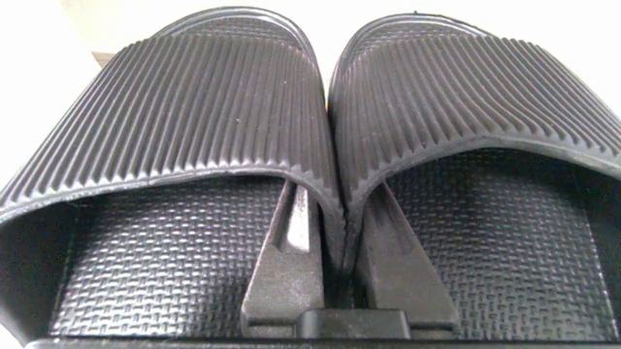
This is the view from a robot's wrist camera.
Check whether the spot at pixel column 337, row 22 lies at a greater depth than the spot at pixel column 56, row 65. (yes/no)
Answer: yes
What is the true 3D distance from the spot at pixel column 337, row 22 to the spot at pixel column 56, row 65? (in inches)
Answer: roughly 8.2 in
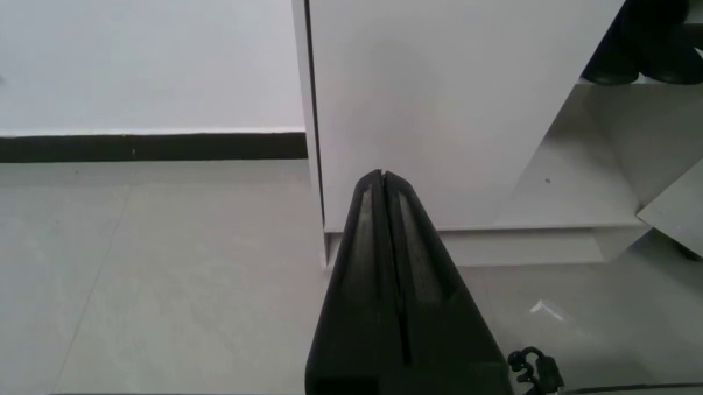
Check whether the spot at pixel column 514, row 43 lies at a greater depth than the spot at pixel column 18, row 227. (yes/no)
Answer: no
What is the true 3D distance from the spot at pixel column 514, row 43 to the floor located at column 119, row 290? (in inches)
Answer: roughly 27.8 in
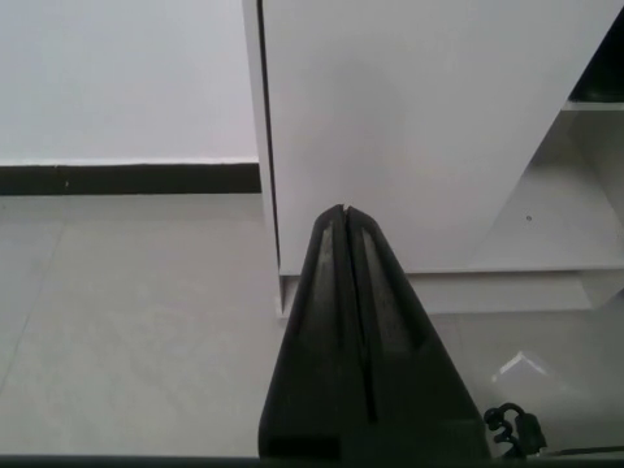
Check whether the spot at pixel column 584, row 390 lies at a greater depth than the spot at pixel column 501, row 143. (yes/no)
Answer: yes
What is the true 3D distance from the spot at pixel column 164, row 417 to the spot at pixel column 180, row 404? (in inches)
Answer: roughly 1.0 in
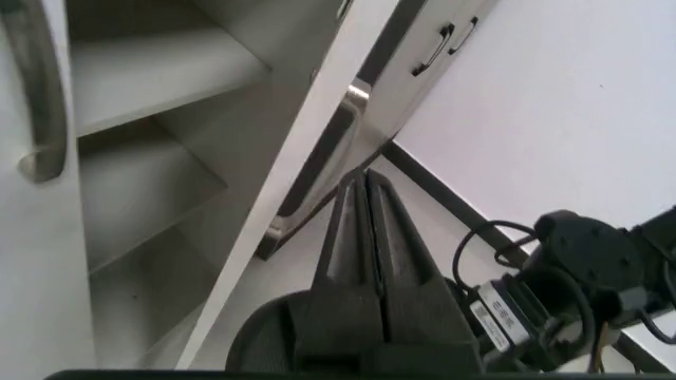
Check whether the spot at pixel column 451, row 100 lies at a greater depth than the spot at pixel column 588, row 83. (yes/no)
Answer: yes
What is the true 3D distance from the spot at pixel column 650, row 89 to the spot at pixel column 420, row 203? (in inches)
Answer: roughly 30.2 in
